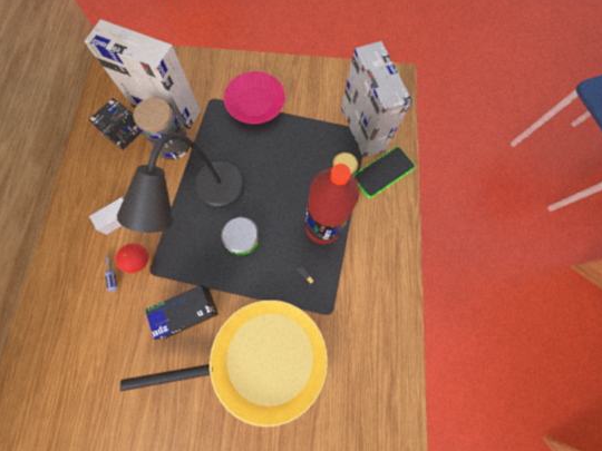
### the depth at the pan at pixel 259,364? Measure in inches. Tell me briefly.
Close to 28.9 inches.

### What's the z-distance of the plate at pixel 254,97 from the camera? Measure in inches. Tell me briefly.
Maybe 36.0 inches.

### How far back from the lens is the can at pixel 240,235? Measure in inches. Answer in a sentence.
That's 30.6 inches.

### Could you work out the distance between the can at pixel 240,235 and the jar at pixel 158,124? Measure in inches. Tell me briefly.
Looks like 11.7 inches.

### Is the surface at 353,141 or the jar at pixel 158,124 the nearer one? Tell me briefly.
the jar at pixel 158,124

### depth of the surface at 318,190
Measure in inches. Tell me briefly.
22.7 inches, roughly.

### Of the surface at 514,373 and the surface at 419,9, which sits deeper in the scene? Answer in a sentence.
The surface at 419,9 is more distant.

